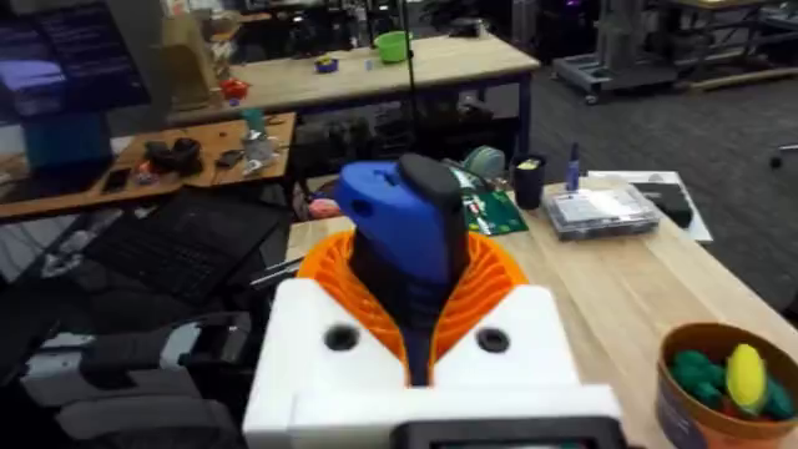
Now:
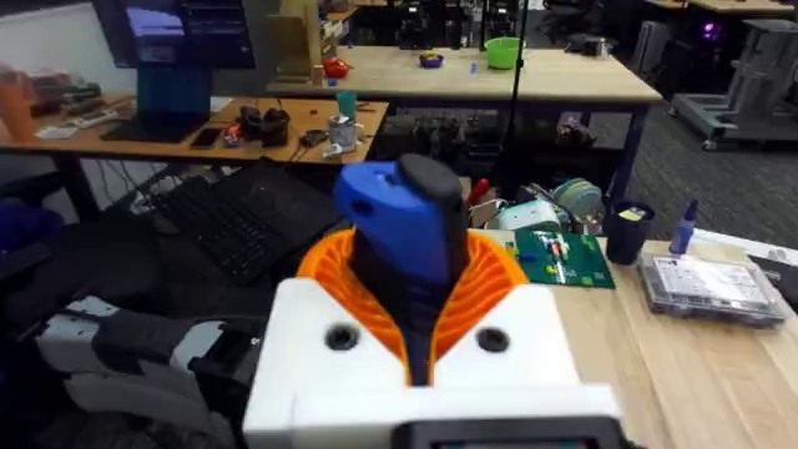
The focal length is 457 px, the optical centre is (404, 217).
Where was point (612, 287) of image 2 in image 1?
[526, 229]
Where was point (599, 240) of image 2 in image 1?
[507, 193]
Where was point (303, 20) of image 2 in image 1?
[189, 46]
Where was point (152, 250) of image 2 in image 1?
[82, 307]
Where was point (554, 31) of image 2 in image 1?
[435, 19]
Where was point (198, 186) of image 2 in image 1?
[124, 226]
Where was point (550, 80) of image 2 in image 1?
[441, 65]
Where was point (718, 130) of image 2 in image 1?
[595, 85]
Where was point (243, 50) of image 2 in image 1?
[134, 86]
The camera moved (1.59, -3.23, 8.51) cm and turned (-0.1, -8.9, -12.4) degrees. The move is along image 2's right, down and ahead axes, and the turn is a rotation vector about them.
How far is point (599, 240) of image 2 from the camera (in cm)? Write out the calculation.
Same point in image 1: (507, 193)
Lens distortion: small
With the camera's turn undone = (507, 193) rotated by (0.1, 8.9, 12.4) degrees = (587, 223)
Disparity in y = 223 - 240 = -17 px
Pixels from centre = 223 - 217 = 6 px
Depth = (focal length * move down - pixels from centre * move ahead) / disparity = (457 * (-3.23) - 6 * 8.51) / (-17) = (-1476.11 - 51.06) / (-17) = -1527.17 / (-17) = 89.8 cm
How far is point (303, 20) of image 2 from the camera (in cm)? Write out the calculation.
Same point in image 1: (189, 46)
Lens distortion: small
With the camera's turn undone = (189, 46) rotated by (0.1, 8.9, 12.4) degrees = (308, 21)
Disparity in x = 308 - 303 = 5 px, too small to triangulate
Depth by eye: about 222.7 cm
